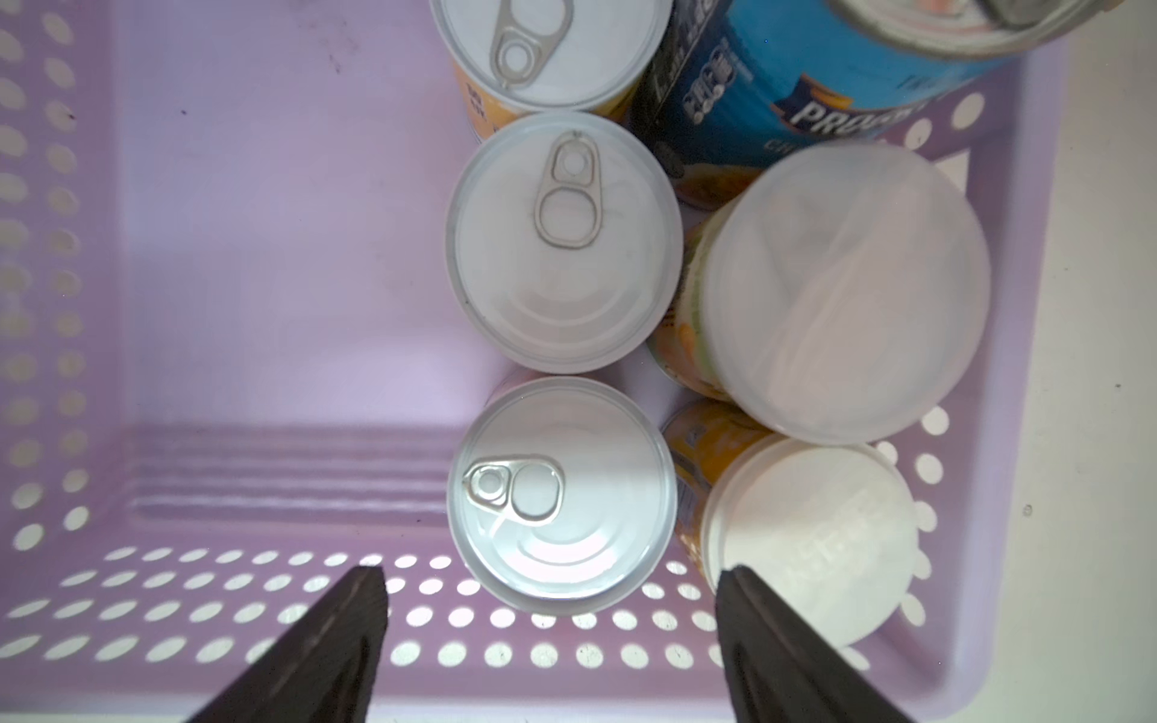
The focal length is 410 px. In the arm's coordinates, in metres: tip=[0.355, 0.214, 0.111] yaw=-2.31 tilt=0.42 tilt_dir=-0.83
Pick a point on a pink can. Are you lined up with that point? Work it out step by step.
Pink can: pixel (561, 494)
Going straight down, the gripper lands at: (556, 514)
Gap right in the image: about 0.001 m
Gap up in the image: about 0.006 m
Image right, in the arm's axes = (cos(yaw), sin(yaw)) = (cos(-2.31), sin(-2.31)) = (-0.674, -0.739)
Image up, in the arm's axes = (-sin(yaw), cos(yaw)) = (0.739, -0.674)
Move = gap right * image right + gap up * image up = 0.001 * (-0.674, -0.739) + 0.006 * (0.739, -0.674) = (0.004, -0.005) m
Target = tip + move = (0.355, 0.214) + (0.004, -0.005) = (0.359, 0.209) m
Distance to move = sqrt(0.004^2 + (-0.005)^2) = 0.006 m
Lined up (within 0.02 m)? 0.006 < 0.02, so yes
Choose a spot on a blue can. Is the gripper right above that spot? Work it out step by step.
Blue can: pixel (814, 68)
Going straight down, the gripper lands at: (556, 514)
Gap right in the image: about 0.058 m
Gap up in the image: about 0.113 m
Image right, in the arm's axes = (cos(yaw), sin(yaw)) = (cos(-2.31), sin(-2.31)) = (-0.674, -0.739)
Image up, in the arm's axes = (-sin(yaw), cos(yaw)) = (0.739, -0.674)
Move = gap right * image right + gap up * image up = 0.058 * (-0.674, -0.739) + 0.113 * (0.739, -0.674) = (0.044, -0.119) m
Target = tip + move = (0.355, 0.214) + (0.044, -0.119) = (0.399, 0.095) m
Distance to move = sqrt(0.044^2 + (-0.119)^2) = 0.127 m
Lined up (within 0.02 m)? 0.127 >= 0.02, so no
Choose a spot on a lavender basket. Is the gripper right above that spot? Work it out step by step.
Lavender basket: pixel (187, 631)
Going straight down, the gripper lands at: (556, 514)
Gap right in the image: about -0.121 m
Gap up in the image: about -0.035 m
Image right, in the arm's axes = (cos(yaw), sin(yaw)) = (cos(-2.31), sin(-2.31)) = (-0.674, -0.739)
Image up, in the arm's axes = (-sin(yaw), cos(yaw)) = (0.739, -0.674)
Move = gap right * image right + gap up * image up = -0.121 * (-0.674, -0.739) + (-0.035) * (0.739, -0.674) = (0.056, 0.113) m
Target = tip + move = (0.355, 0.214) + (0.056, 0.113) = (0.411, 0.327) m
Distance to move = sqrt(0.056^2 + 0.113^2) = 0.126 m
Lined up (within 0.02 m)? 0.126 >= 0.02, so no
